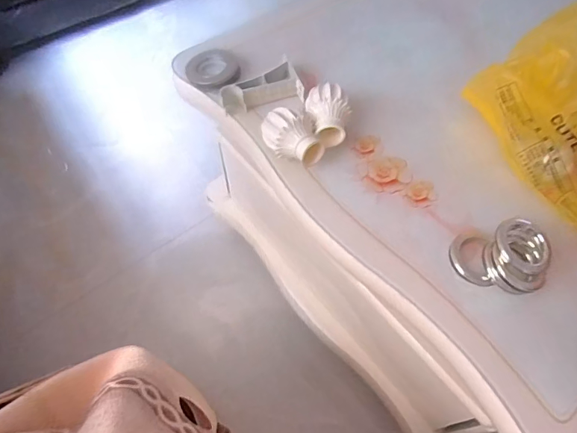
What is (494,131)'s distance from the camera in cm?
56.0

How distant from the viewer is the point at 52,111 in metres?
1.187

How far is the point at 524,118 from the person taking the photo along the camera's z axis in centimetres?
49.8

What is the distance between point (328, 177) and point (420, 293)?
17.9 centimetres

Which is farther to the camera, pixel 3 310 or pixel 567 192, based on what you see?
pixel 3 310

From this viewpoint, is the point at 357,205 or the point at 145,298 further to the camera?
the point at 145,298

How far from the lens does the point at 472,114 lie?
579 millimetres

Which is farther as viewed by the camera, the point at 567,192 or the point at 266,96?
the point at 266,96

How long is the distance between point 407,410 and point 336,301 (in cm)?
21.3

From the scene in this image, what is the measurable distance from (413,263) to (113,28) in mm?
1213

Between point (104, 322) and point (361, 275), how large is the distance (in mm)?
594

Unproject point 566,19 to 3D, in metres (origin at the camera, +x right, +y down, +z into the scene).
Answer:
(0.339, -0.241, 0.518)

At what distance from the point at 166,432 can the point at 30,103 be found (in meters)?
1.070

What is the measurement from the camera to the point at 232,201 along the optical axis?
0.880m

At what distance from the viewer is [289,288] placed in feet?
2.643

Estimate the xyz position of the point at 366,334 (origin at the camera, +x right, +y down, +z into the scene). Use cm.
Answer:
(13.7, 20.8, 75.7)

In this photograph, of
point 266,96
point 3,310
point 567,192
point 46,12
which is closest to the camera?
point 567,192

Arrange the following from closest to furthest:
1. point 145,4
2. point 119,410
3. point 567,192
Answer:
point 119,410
point 567,192
point 145,4

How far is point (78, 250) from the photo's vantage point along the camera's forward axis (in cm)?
95.5

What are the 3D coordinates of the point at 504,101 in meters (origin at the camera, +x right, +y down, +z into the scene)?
(0.256, -0.136, 0.504)

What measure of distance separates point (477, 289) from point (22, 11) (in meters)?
1.256

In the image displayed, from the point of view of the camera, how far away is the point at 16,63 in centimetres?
118.3

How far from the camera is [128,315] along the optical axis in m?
0.873
